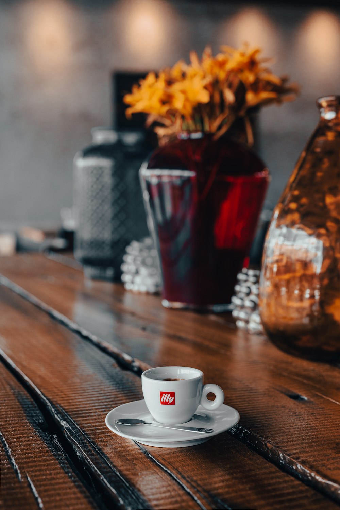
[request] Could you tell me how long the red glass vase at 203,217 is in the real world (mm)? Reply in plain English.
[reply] That's around 253 millimetres.
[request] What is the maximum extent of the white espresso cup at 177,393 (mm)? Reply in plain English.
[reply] 76 millimetres end to end.
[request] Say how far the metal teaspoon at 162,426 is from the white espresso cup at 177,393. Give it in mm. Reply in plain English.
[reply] Around 36 millimetres.
